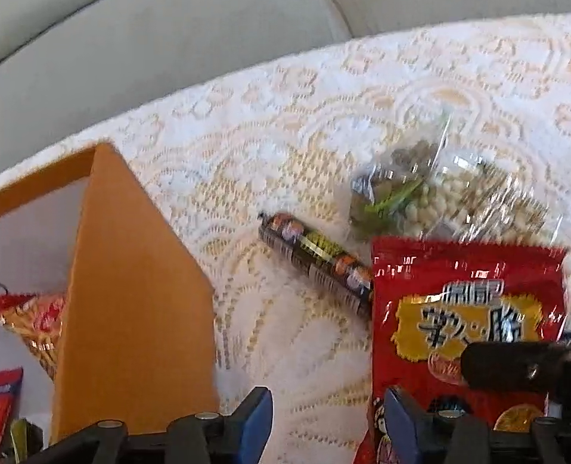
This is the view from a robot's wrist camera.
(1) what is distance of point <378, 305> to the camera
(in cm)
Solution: Depth: 19.4 cm.
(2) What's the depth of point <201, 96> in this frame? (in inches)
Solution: Close to 15.6 in.
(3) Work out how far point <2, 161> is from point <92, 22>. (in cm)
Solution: Best guess: 30.4 cm.
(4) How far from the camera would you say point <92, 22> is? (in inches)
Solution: It's about 25.2 in away.
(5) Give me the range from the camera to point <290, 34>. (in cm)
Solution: Maybe 46.3 cm.
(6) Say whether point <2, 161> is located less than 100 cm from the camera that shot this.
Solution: yes
